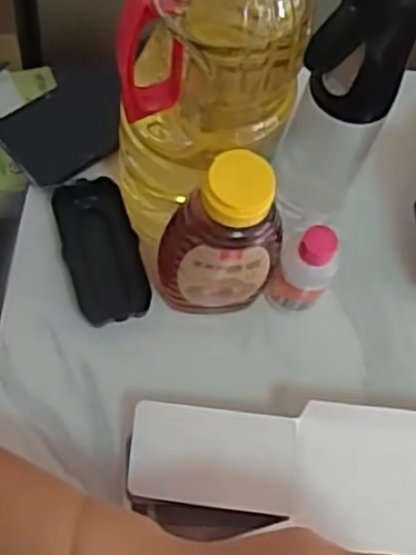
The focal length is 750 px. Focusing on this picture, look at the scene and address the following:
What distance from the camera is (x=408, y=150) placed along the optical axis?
62.4 centimetres

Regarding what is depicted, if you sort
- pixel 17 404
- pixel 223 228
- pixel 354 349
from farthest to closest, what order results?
pixel 354 349 → pixel 17 404 → pixel 223 228

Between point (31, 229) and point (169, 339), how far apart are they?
131 millimetres

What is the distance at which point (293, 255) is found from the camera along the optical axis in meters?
0.50

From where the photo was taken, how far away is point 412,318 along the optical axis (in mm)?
568

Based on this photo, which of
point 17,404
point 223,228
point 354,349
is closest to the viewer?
point 223,228

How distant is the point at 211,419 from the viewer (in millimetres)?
476

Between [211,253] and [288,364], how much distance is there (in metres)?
0.13

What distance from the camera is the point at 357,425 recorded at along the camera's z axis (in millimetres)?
472

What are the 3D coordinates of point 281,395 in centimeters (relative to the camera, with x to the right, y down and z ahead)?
(5.0, 8.1, 53.1)

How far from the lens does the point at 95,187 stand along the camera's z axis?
555 millimetres

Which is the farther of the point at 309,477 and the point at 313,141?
the point at 313,141

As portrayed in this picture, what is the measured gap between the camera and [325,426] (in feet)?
1.54

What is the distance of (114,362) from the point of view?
52.4 cm

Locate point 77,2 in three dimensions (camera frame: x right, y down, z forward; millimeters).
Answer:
(-141, -297, 788)

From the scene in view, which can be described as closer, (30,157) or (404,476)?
(404,476)

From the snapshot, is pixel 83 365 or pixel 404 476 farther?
pixel 83 365

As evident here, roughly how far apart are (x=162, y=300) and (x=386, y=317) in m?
0.17

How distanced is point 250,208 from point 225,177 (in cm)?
2.3

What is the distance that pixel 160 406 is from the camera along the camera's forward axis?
18.73 inches

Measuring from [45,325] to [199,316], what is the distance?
0.11 m

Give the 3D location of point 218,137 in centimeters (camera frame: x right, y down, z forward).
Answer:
(0.6, -8.6, 45.8)

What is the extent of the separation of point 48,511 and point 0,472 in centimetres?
3.7
